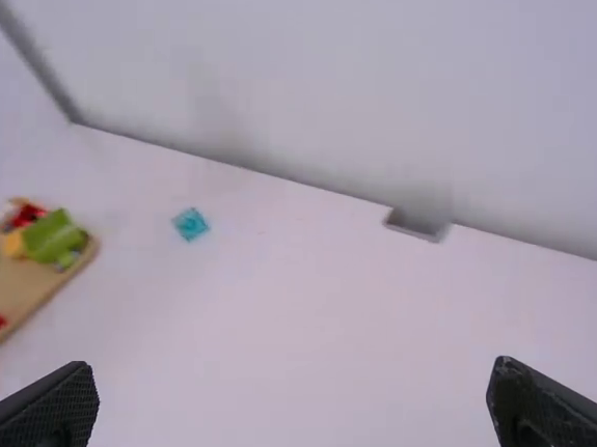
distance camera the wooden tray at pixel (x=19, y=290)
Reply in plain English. The wooden tray at pixel (x=19, y=290) sits 50.7 cm from the camera.
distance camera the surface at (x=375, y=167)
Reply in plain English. The surface at (x=375, y=167) sits 47.3 cm from the camera.
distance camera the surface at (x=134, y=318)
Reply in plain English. The surface at (x=134, y=318) sits 43.5 cm from the camera.
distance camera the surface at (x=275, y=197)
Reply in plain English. The surface at (x=275, y=197) sits 52.5 cm from the camera.
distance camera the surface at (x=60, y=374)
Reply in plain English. The surface at (x=60, y=374) sits 8.2 cm from the camera.
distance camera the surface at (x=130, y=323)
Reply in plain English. The surface at (x=130, y=323) sits 43.2 cm from the camera.
